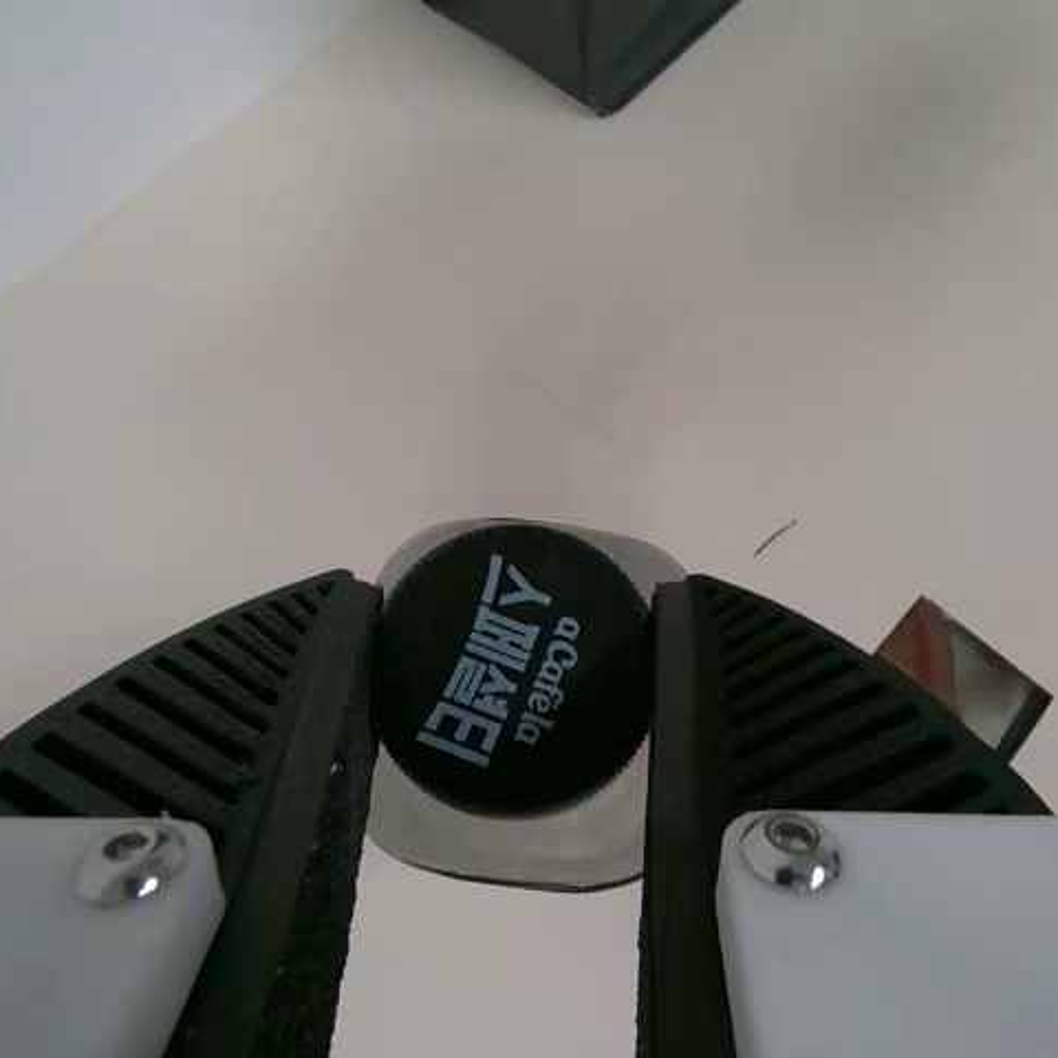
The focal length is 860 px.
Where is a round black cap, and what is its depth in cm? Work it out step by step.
Position in the image: (512, 662)
Edges: (511, 523), (511, 814)
Span in pixels = 814 - 523 = 291 px
Actual span ≈ 3.8 cm
Depth = focal length · actual span / span in pixels = 860 · 3.8 / 291 = 11.2 cm
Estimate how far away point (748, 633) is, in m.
0.108
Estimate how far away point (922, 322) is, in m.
0.368
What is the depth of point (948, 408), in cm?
35.4
